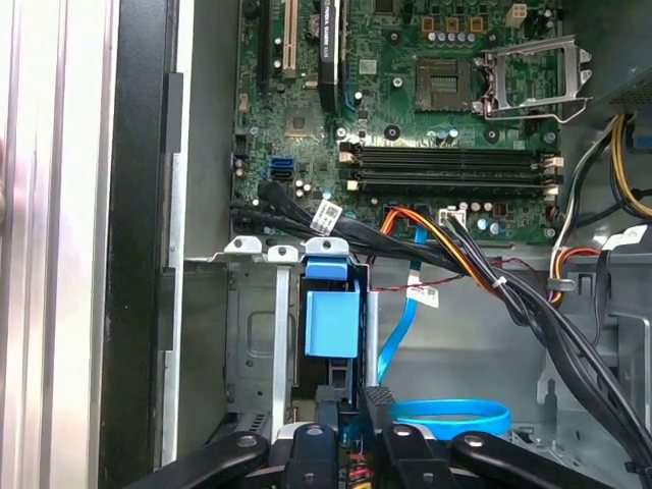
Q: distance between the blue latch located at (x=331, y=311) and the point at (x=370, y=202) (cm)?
Approx. 15.4 centimetres.
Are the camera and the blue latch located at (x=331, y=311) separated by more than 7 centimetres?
Yes.
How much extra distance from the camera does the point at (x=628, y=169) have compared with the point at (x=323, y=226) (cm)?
Approx. 7.0 centimetres.
